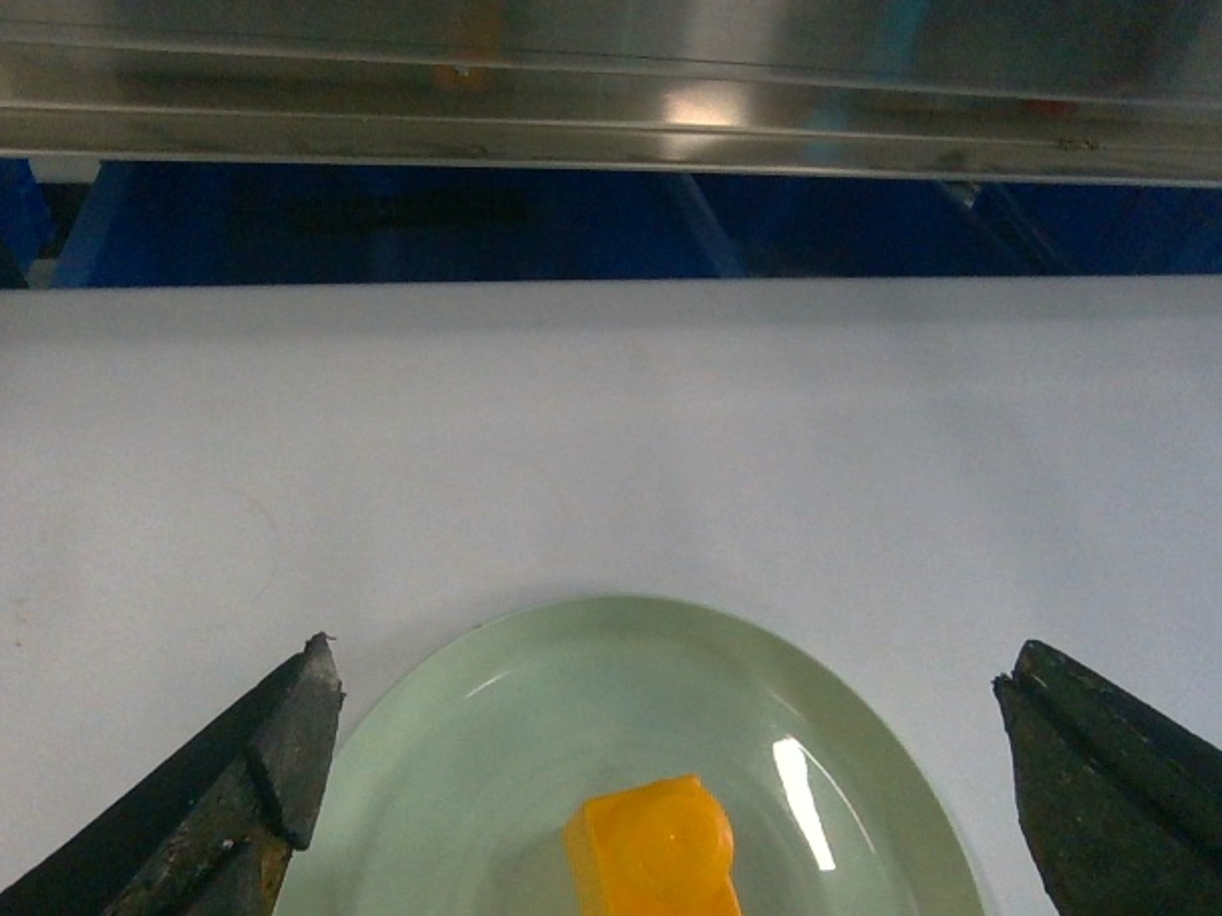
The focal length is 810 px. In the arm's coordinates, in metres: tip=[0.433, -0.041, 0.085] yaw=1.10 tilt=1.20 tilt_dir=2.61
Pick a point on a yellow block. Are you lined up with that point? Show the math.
Yellow block: pixel (669, 876)
Spot straight below the gripper: (558, 914)
Offset right in the image ≈ 0.020 m
Offset up in the image ≈ -0.001 m
Image right, in the arm's axes = (cos(yaw), sin(yaw)) = (cos(1.10), sin(1.10)) = (0.454, 0.891)
Image up, in the arm's axes = (-sin(yaw), cos(yaw)) = (-0.891, 0.454)
Move = offset right × image right + offset up × image up = 0.020 × (0.454, 0.891) + (-0.001) × (-0.891, 0.454) = (0.010, 0.017) m
New position = tip + move = (0.433, -0.041) + (0.010, 0.017) = (0.443, -0.024) m
Distance to move = √(0.010² + 0.017²) = 0.01972 m
Lined up (within 0.02 m)? 0.01972 < 0.02, so yes
